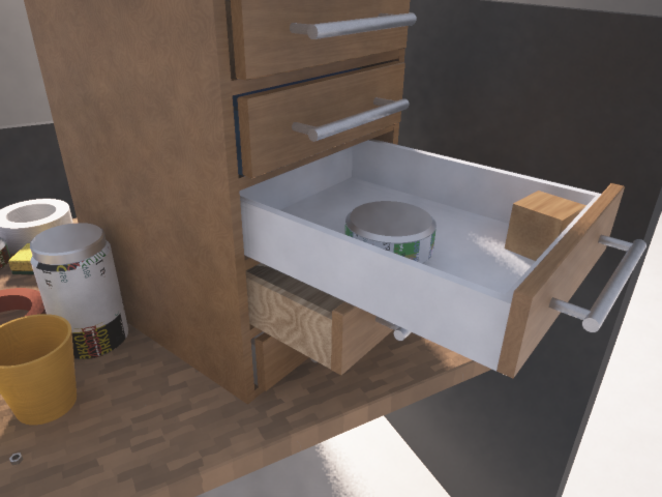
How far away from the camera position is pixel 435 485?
128.9cm

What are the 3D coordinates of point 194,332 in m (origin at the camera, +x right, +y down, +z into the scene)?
(-0.152, 0.094, 0.584)

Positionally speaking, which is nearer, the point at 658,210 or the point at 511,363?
the point at 511,363

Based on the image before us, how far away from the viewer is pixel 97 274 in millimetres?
587

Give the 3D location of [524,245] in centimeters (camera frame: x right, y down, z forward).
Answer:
(18.4, -0.2, 49.6)

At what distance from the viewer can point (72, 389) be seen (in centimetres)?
55.6

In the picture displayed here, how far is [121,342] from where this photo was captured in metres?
0.646

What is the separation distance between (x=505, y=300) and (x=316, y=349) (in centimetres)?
20.3

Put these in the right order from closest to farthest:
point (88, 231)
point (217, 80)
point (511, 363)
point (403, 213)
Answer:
point (511, 363)
point (217, 80)
point (403, 213)
point (88, 231)

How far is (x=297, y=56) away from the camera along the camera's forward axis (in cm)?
44.5

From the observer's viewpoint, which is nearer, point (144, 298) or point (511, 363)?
point (511, 363)

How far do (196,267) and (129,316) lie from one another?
0.207 metres

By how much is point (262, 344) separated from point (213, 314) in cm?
6.0

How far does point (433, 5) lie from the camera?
93.7cm

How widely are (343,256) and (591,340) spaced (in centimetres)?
55.9

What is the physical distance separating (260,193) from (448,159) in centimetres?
21.1

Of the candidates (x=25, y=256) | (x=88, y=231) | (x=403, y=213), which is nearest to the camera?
(x=403, y=213)

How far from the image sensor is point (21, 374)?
495 mm

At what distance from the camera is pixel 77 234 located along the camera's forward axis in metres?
0.595

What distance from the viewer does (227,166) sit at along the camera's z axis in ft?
1.435

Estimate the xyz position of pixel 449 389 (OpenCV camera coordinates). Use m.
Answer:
(0.263, 0.314, 1.164)

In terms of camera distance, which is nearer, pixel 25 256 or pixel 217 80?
pixel 217 80

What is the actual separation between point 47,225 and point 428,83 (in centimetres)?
71.7
